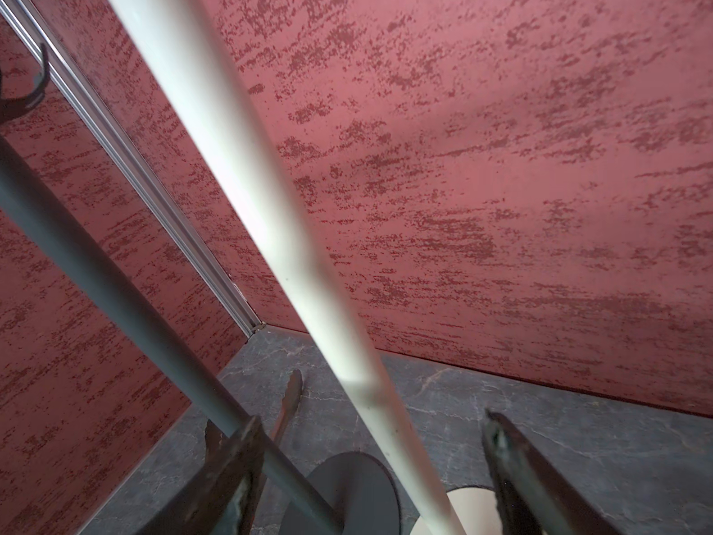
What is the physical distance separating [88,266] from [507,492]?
207 mm

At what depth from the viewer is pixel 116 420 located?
56.7cm

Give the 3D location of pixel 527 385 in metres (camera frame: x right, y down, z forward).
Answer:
(0.205, 0.131, 0.355)

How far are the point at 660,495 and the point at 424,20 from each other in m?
0.40

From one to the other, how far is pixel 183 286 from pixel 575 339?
2.212ft

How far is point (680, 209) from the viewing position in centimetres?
19.0

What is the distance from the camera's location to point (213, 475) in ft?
0.24

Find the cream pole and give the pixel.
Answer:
[319,286]

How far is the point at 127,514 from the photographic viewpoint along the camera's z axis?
457 mm

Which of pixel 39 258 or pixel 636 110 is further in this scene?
pixel 39 258

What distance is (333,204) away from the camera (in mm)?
365

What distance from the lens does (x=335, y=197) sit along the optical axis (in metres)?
0.36

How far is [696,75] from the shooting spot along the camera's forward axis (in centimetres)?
15.3

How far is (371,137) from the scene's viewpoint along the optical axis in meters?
0.28

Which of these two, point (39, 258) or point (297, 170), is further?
point (39, 258)

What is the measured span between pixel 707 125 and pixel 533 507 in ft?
0.73

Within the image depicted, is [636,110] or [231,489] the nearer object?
[231,489]

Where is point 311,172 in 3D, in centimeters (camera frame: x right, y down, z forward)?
(-5.1, -10.2, 35.2)
